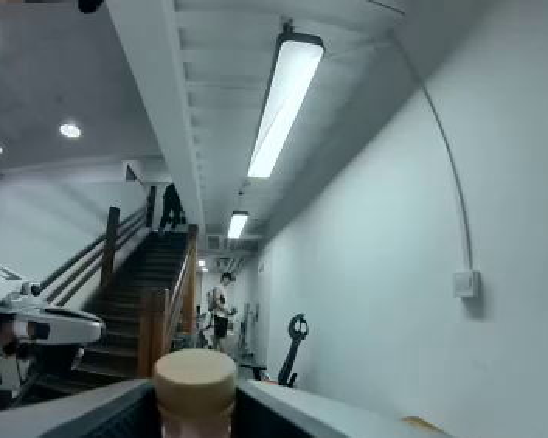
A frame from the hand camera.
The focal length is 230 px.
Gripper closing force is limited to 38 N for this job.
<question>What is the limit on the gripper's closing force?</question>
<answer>38 N</answer>
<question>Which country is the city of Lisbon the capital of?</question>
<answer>Portugal</answer>
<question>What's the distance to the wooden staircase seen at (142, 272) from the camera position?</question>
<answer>3.74 m</answer>
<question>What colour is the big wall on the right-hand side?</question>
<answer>The wall is white, with a slightly cool grey tint.</answer>
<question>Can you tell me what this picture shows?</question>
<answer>It shows an indoor space that looks like a gym, seen from a low angle, with a staircase on the left, a plain wall on the right, hanging lights overhead and a couple of people in the background.</answer>
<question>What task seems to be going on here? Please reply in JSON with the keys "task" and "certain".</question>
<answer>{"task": "possibly holding or moving a tan-topped cylindrical object that sits at the bottom of the view", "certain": false}</answer>
